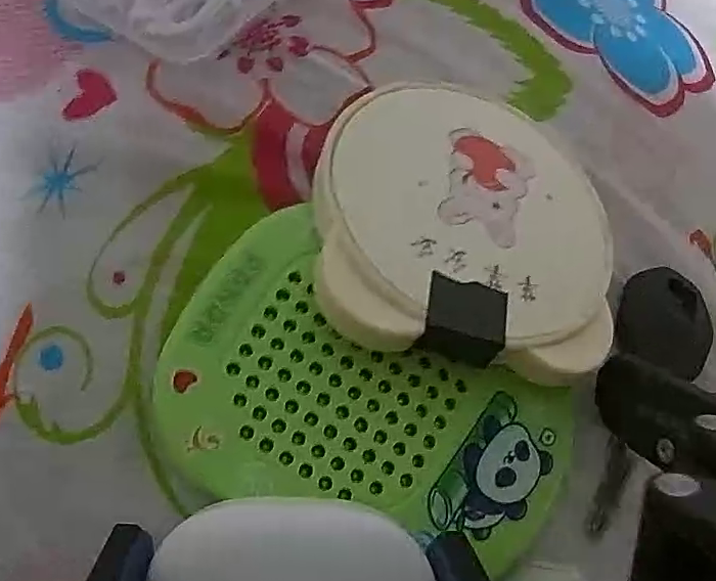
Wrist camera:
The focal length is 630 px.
What distance separates the spot at (223, 119) from the camera?
15.3 centimetres
Which object has the greater depth, the spot at (376, 578) or the spot at (611, 134)?
The spot at (611, 134)
If you stretched a string from the spot at (376, 578) straight to the spot at (19, 63), how long would it be?
15.7 centimetres
What is the depth value of the spot at (299, 69)?
16.2 centimetres
Seen from the camera, which is farther off, the spot at (619, 84) or the spot at (19, 63)?
The spot at (619, 84)
Find the distance between the spot at (484, 126) and the camera.
15.4 centimetres
